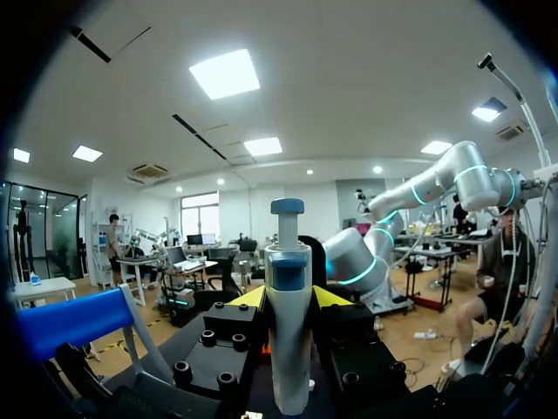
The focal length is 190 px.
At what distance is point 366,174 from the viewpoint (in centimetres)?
490.0

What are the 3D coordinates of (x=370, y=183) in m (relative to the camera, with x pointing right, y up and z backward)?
(2.576, 1.093, -5.356)

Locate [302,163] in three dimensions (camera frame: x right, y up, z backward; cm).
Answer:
(33.2, 121.8, -398.8)

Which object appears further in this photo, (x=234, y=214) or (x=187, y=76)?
(x=234, y=214)

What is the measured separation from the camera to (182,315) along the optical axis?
1.977 metres

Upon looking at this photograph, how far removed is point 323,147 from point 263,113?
1.596 metres

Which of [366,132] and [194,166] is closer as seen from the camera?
[366,132]

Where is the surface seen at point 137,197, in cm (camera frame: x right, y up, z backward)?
(-422.4, 58.5, -389.7)

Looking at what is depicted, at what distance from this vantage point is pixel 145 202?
4235mm

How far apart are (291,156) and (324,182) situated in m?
1.974

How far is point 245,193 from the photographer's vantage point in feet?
18.078

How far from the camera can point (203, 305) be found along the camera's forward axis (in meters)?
1.428

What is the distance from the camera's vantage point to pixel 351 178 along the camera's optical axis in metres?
5.356

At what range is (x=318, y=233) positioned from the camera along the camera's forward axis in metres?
5.306

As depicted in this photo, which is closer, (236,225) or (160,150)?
(160,150)

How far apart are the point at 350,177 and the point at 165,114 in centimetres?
495.9

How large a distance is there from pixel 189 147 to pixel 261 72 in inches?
75.41

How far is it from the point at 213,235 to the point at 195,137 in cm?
359.8

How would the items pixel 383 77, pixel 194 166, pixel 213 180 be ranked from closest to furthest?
pixel 383 77 → pixel 194 166 → pixel 213 180

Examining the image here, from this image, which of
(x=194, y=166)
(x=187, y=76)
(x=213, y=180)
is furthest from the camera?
(x=213, y=180)

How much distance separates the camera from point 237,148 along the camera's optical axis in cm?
313.9

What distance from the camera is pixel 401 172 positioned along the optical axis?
470.2 cm

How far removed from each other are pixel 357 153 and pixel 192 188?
449.4 centimetres
